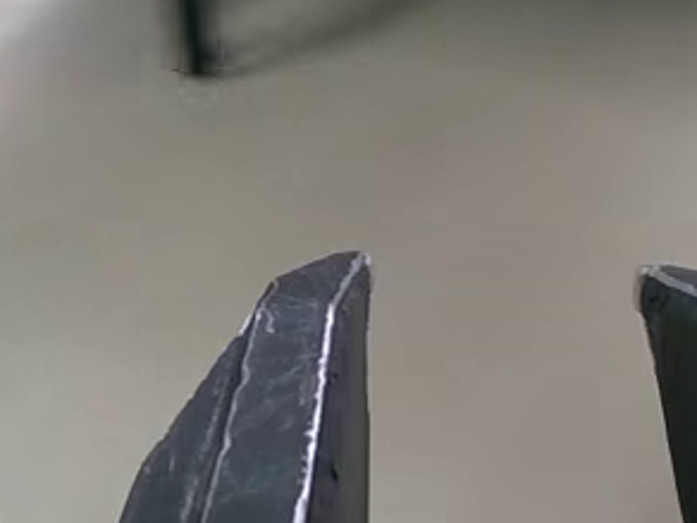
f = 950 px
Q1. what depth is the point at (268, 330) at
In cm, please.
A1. 7.6

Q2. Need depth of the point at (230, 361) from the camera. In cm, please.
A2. 7.3

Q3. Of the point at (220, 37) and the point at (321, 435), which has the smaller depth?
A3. point at (321, 435)

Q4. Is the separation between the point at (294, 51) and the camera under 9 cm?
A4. No

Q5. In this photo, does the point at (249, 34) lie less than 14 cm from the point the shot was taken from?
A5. No

